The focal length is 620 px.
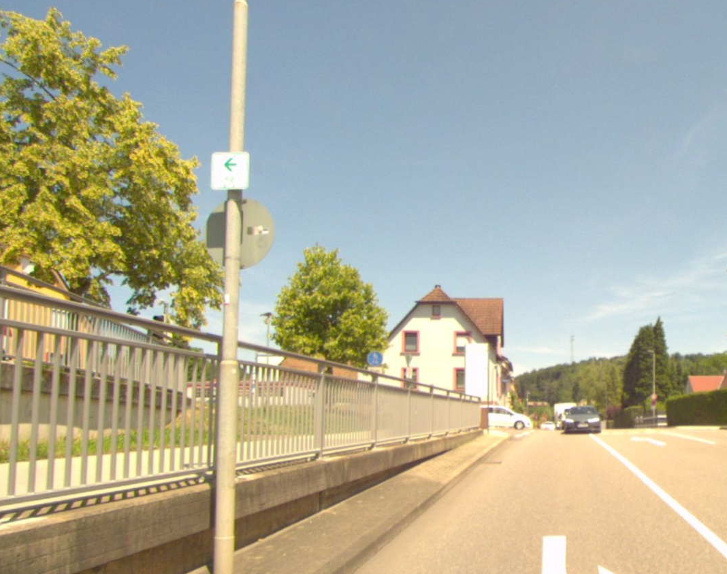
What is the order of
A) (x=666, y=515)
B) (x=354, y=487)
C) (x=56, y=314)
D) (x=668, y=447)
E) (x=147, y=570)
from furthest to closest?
1. (x=668, y=447)
2. (x=56, y=314)
3. (x=354, y=487)
4. (x=666, y=515)
5. (x=147, y=570)

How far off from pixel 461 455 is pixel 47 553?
13154 millimetres

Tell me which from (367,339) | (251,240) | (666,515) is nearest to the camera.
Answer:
(251,240)

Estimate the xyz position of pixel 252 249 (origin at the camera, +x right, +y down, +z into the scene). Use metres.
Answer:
(-0.80, -0.26, 5.57)

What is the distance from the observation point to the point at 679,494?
878cm

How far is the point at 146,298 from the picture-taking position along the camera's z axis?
1918 centimetres

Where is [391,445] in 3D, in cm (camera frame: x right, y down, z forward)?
(50, 289, 1151)

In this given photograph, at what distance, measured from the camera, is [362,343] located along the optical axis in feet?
97.5

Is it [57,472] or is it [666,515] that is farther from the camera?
[666,515]

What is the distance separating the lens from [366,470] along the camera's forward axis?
9471 mm

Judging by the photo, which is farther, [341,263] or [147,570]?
[341,263]

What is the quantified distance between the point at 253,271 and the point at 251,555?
2814 millimetres

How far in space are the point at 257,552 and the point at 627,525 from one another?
170 inches

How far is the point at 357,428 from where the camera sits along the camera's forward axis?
9.77m

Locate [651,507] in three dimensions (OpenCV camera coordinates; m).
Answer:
(4.11, 3.14, 8.01)

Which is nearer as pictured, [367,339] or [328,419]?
[328,419]

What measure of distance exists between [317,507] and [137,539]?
3.45 m

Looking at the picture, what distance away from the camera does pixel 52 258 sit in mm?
15560

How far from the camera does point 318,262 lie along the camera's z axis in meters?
32.0

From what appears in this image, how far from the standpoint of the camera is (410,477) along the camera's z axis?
11.9m

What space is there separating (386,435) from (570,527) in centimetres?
465

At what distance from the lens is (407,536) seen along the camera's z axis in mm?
7422

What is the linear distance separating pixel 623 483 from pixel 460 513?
3846mm
